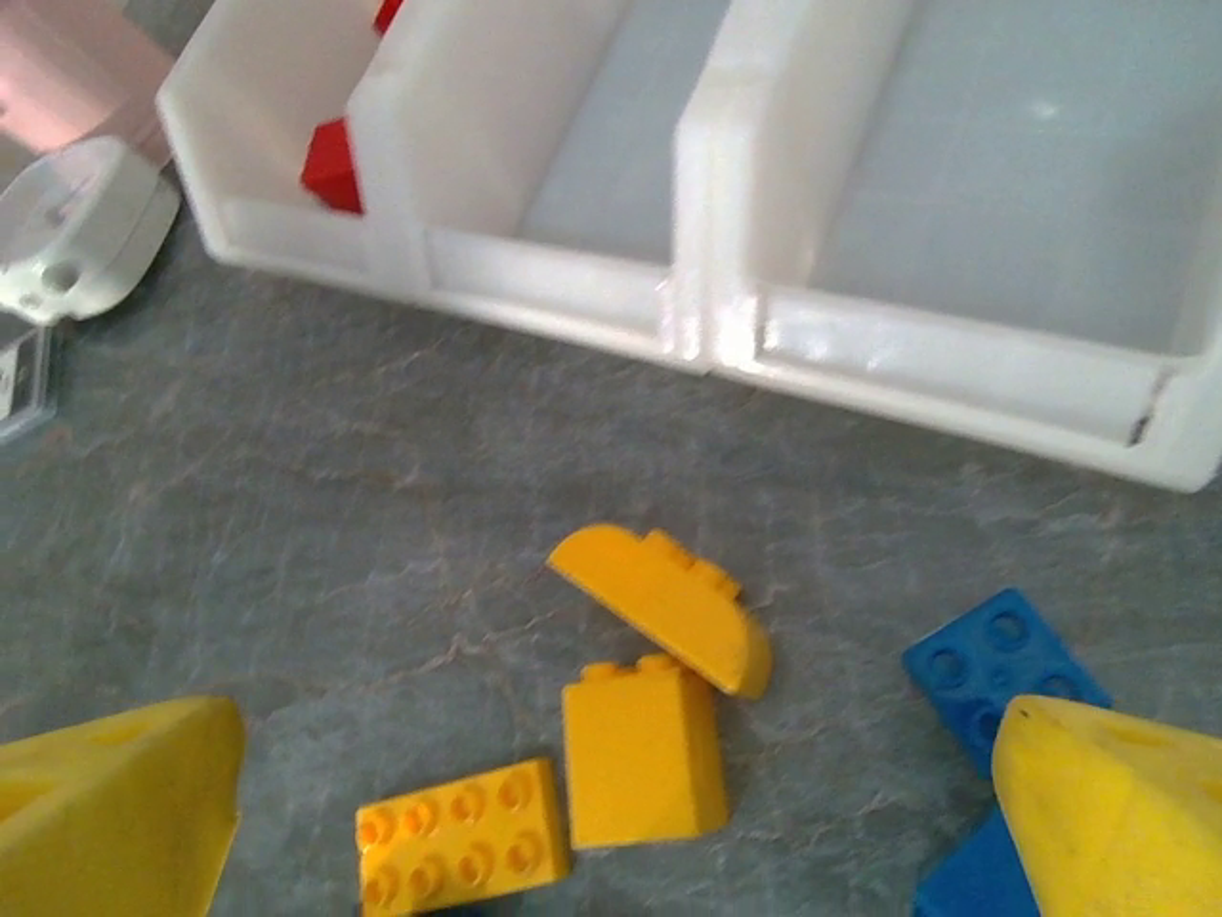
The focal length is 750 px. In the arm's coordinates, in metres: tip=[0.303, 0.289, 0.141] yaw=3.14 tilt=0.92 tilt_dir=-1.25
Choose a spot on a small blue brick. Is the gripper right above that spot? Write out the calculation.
Small blue brick: at (999, 654)
Going straight down, the gripper lands at: (802, 752)
Gap right in the picture: about 0.051 m
Gap up in the picture: about 0.020 m
Picture right, in the arm's axes = (cos(yaw), sin(yaw)) = (cos(3.14), sin(3.14)) = (-1.000, 0.002)
Picture up, in the arm's axes = (-sin(yaw), cos(yaw)) = (-0.002, -1.000)
Move = gap right * picture right + gap up * picture up = 0.051 * (-1.000, 0.002) + 0.020 * (-0.002, -1.000) = (-0.051, -0.020) m
Target = tip + move = (0.303, 0.289) + (-0.051, -0.020) = (0.252, 0.269) m
Distance to move = sqrt((-0.051)^2 + (-0.020)^2) = 0.055 m
Lined up (within 0.02 m)? 0.055 >= 0.02, so no
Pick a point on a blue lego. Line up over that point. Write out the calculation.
Blue lego: at (978, 879)
Going straight down, the gripper lands at: (802, 752)
Gap right in the picture: about 0.038 m
Gap up in the picture: about -0.025 m
Picture right, in the arm's axes = (cos(yaw), sin(yaw)) = (cos(3.14), sin(3.14)) = (-1.000, 0.002)
Picture up, in the arm's axes = (-sin(yaw), cos(yaw)) = (-0.002, -1.000)
Move = gap right * picture right + gap up * picture up = 0.038 * (-1.000, 0.002) + (-0.025) * (-0.002, -1.000) = (-0.038, 0.025) m
Target = tip + move = (0.303, 0.289) + (-0.038, 0.025) = (0.265, 0.314) m
Distance to move = sqrt((-0.038)^2 + 0.025^2) = 0.045 m
Lined up to begin with (within 0.02 m)? 0.045 >= 0.02, so no
